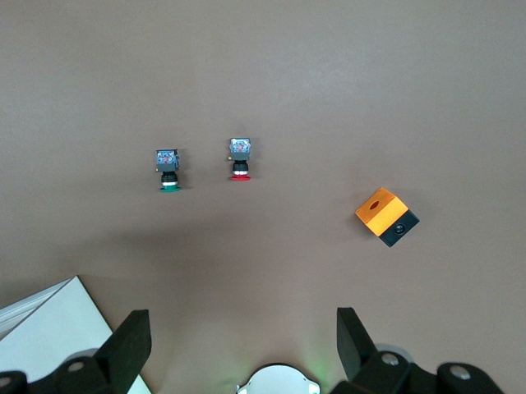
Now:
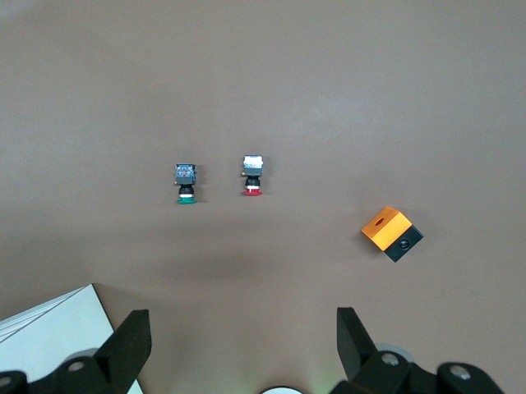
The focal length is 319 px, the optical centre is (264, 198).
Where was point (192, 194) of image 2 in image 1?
[176, 182]
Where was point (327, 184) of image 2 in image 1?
[319, 166]
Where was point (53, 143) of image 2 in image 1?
[16, 129]
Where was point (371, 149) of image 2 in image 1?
[366, 128]
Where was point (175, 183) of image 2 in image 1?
[156, 170]
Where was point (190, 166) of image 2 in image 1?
[171, 151]
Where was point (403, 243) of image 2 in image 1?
[399, 228]
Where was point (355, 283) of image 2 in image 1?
[348, 265]
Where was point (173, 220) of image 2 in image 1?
[158, 208]
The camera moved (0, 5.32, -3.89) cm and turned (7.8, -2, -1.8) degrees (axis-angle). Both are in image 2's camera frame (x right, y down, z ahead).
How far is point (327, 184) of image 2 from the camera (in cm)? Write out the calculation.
Match in image 1: (319, 166)
Lens distortion: small
With the camera's turn undone = (319, 166) rotated by (-7.8, 2, 1.8) degrees = (331, 211)
Shift in y = 211 − 184 = 27 px
Pixels from centre = 211 − 198 = 13 px
Depth = (focal length × move down − pixels from centre × move ahead) ÷ shift = (319 × 5.32 − 13 × (-3.89)) ÷ 27 = (1697.08 − (-50.57)) ÷ 27 = 1747.65 ÷ 27 = 64.7 cm
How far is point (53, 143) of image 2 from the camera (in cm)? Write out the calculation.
Match in image 1: (16, 129)
Lens distortion: small
With the camera's turn undone = (16, 129) rotated by (-7.8, 2, 1.8) degrees = (40, 167)
Shift in y = 167 − 143 = 24 px
Pixels from centre = 167 − 198 = -31 px
Depth = (focal length × move down − pixels from centre × move ahead) ÷ shift = (319 × 5.32 − (-31) × (-3.89)) ÷ 24 = (1697.08 − 120.59) ÷ 24 = 1576.49 ÷ 24 = 65.7 cm
